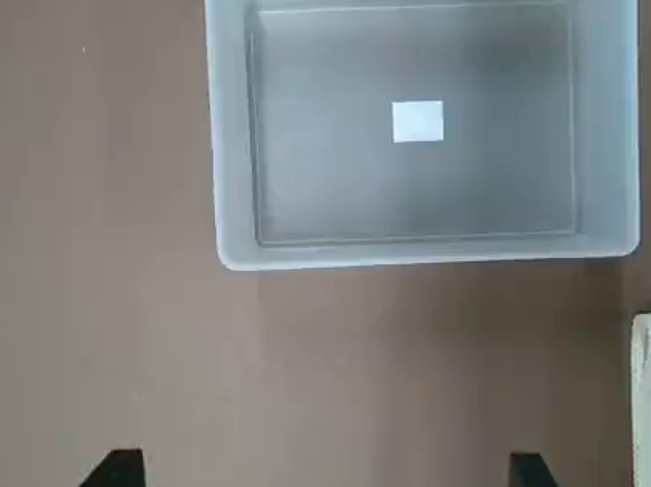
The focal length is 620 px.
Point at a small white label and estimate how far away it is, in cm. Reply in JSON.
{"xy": [416, 119], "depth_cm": 56.4}
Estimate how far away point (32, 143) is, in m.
0.563
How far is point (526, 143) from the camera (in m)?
0.566
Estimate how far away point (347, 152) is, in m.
0.566
